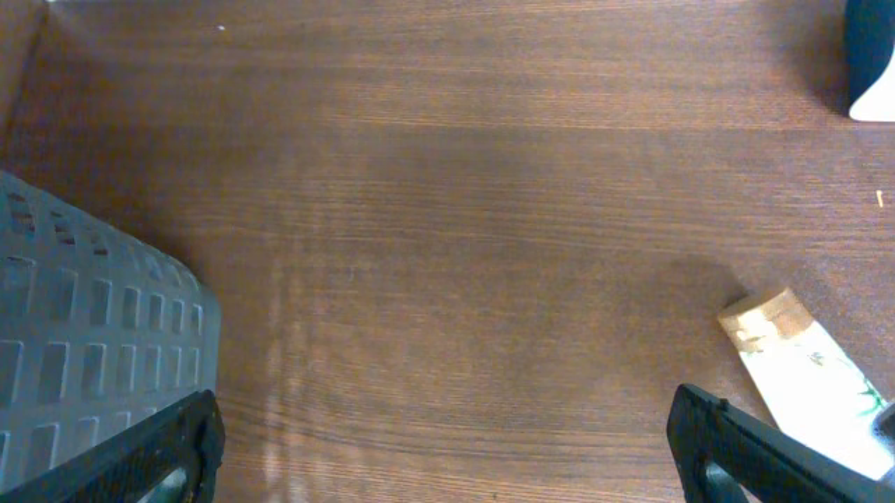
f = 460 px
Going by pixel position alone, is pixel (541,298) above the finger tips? Yes.
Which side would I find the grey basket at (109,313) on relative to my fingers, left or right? Pretty sure it's left.
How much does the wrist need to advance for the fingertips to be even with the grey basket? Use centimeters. 13.4cm in the pointing direction.
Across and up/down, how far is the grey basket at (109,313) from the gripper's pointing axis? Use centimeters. Shift 18.4cm left and 6.5cm down.
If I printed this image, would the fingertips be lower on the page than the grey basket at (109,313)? Yes.
